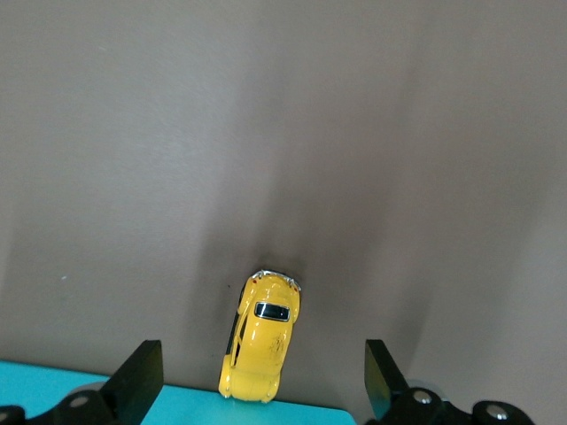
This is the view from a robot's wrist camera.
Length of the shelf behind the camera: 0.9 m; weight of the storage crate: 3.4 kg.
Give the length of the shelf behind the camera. The shelf behind the camera is 0.9 m long.
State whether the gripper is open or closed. The gripper is open.
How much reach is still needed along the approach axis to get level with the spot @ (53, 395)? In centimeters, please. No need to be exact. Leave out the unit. 7
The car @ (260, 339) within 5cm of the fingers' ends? nope
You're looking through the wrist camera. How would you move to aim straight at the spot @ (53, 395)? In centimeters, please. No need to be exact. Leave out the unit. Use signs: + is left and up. [15, -7]
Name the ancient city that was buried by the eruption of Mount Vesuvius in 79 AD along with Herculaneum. Pompeii
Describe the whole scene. A yellow toy car sits on a plain grey surface, with its lower end next to a flat teal area along the bottom edge. Two black gripper fingers come in from the bottom left and bottom right. The rest of the surface is mostly empty, with soft shadows across it.
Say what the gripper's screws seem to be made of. Shiny metal
